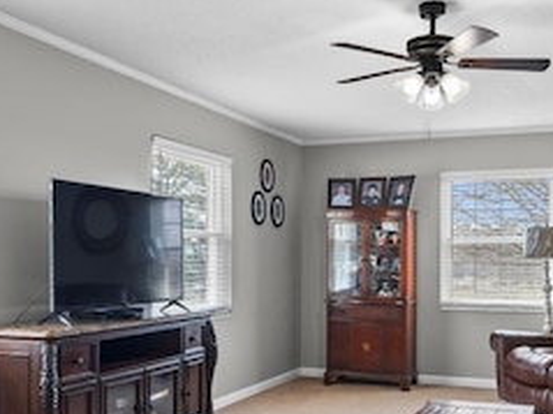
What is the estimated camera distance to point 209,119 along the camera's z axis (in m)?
5.67

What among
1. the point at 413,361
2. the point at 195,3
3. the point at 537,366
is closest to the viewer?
the point at 195,3

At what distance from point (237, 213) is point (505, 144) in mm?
2563

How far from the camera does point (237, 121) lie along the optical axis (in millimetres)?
6055

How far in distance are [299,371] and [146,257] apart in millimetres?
3058

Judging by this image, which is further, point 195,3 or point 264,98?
point 264,98

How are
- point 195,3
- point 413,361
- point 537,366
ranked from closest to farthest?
point 195,3, point 537,366, point 413,361

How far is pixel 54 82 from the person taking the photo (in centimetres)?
419

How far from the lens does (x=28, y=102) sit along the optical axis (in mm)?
4017

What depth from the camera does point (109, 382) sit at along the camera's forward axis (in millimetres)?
3686

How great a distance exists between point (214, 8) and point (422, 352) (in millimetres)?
4184

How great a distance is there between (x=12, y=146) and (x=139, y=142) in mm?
1075

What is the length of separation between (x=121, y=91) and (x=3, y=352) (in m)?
1.92

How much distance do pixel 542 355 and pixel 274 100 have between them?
284 centimetres

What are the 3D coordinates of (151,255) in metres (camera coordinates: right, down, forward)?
(-0.75, 0.31, 4.45)

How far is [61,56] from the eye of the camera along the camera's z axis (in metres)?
4.25

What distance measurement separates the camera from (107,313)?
13.8ft

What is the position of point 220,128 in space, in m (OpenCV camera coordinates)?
(-0.42, -0.62, 5.82)

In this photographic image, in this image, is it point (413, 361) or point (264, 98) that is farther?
point (413, 361)

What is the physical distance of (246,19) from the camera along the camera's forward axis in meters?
3.72

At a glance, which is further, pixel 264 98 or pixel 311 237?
pixel 311 237

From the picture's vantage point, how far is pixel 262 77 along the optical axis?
190 inches

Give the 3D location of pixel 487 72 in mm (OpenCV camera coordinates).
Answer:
(1381, -864, 4504)
